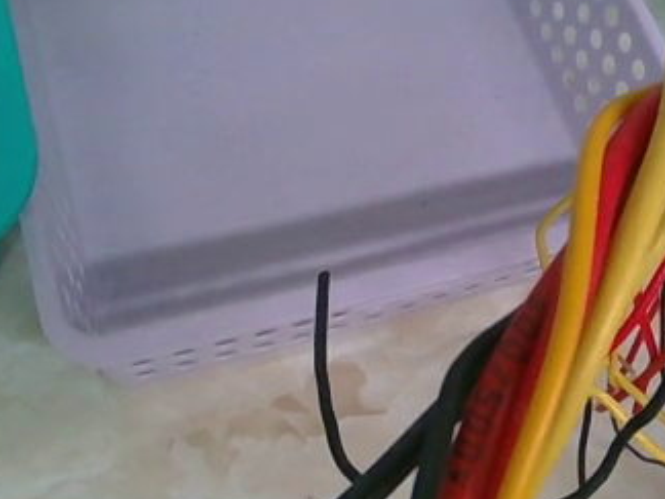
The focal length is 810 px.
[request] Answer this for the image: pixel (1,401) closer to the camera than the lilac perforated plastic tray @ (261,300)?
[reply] No.
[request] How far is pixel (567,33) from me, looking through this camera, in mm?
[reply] 385 millimeters.
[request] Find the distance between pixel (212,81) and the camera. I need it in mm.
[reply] 389 millimeters.
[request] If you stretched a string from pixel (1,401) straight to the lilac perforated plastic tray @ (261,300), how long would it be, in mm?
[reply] 126 millimeters.
